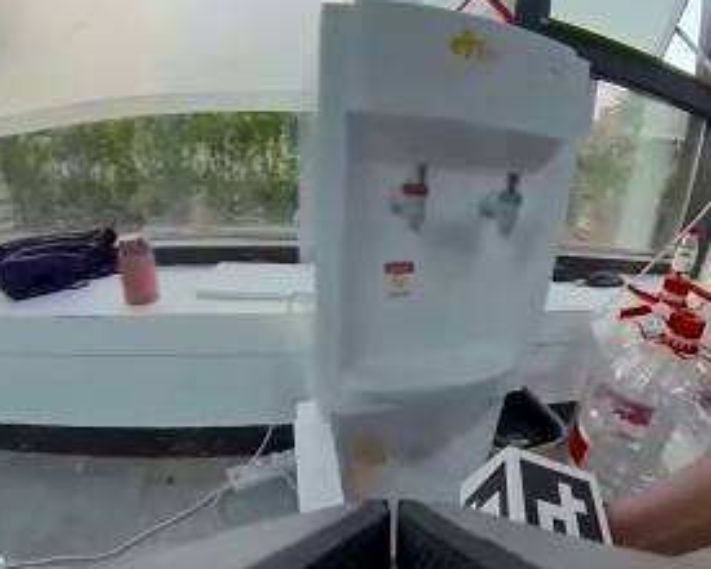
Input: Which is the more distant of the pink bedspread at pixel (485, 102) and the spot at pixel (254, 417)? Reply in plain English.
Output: I can't answer that: there isn't a pink bedspread in the photo.
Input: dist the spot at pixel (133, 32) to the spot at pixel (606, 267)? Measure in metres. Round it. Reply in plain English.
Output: Just about 1.54 m.
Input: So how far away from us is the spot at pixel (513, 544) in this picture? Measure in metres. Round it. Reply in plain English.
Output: 0.06 m or so.
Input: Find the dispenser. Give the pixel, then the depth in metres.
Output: (435, 239), 0.41 m
